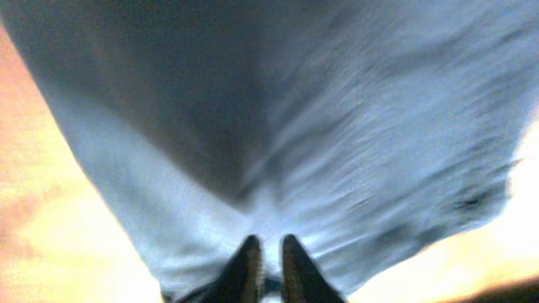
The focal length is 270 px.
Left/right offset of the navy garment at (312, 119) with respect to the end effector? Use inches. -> My estimate is 0.8 inches to the right.
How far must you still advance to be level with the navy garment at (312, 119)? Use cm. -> Close to 6.2 centimetres.
